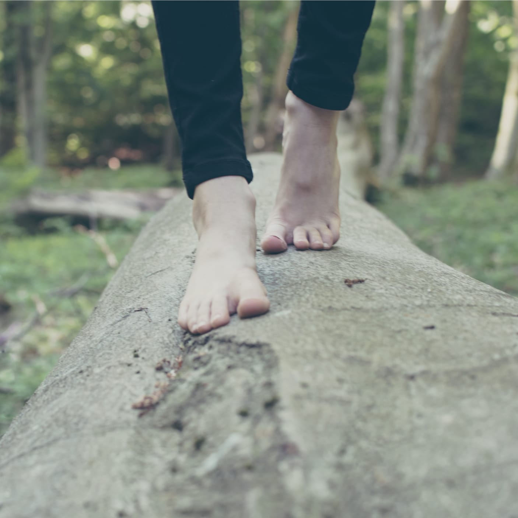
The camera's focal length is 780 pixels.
Is it the tree log at (95, 203) or the twig on ground at (100, 244) that's farther from the camera? Answer: tree log
The twig on ground at (100, 244) to the tree log at (95, 203), how far? Use metres. No need to be exact. Answer: 1.2
